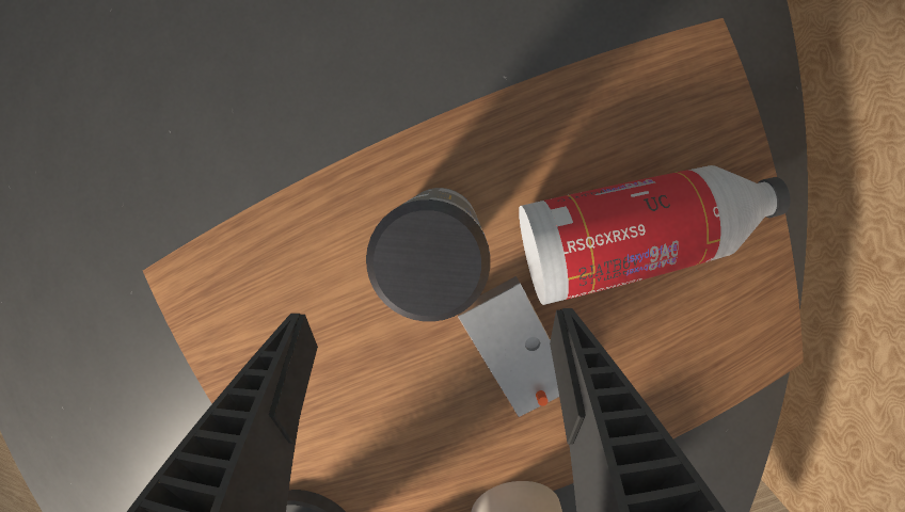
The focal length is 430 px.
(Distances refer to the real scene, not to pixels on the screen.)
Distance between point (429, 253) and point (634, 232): 13.6 cm
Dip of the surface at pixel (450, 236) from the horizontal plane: 0°
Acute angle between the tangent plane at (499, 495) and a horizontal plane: 90°
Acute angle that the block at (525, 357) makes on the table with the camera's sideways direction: 61°
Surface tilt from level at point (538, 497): 90°
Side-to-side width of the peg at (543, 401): 0.8 cm
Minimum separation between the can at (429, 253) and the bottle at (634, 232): 2.9 cm
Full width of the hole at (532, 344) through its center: 1.1 cm
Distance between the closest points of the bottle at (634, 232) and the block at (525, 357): 0.7 cm
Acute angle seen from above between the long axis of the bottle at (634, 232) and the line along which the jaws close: 12°
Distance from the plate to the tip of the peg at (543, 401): 1.1 cm
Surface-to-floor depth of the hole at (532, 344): 0.5 cm
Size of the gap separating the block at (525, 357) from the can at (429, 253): 3.4 cm
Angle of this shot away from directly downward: 11°
